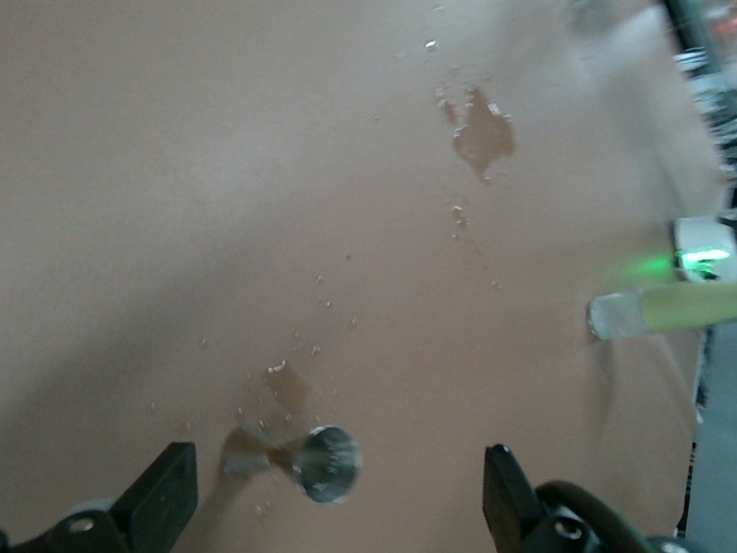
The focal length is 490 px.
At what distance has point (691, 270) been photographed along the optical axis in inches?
44.26

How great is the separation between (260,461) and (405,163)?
371 millimetres

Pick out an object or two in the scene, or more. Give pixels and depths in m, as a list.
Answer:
- jigger (316, 461): 0.302 m

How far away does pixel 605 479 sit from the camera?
0.726 metres

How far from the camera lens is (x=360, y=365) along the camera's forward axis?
1.573 feet

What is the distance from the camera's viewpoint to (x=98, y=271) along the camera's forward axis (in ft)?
1.142

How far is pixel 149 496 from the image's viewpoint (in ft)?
0.409

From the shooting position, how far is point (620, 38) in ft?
4.055

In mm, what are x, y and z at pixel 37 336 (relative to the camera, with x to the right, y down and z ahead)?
(-216, 39, 316)

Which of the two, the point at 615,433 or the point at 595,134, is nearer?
the point at 615,433

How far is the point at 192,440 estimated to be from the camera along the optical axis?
36.2 centimetres

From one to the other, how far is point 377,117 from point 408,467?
390mm

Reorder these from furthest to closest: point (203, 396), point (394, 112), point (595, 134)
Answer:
point (595, 134) → point (394, 112) → point (203, 396)

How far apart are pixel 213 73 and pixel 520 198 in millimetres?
485

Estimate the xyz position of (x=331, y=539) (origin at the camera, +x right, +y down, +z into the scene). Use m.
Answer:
(-0.032, 0.229, 0.417)

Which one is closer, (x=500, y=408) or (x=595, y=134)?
(x=500, y=408)

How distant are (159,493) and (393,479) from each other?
1.258 feet

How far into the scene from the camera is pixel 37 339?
0.315 m
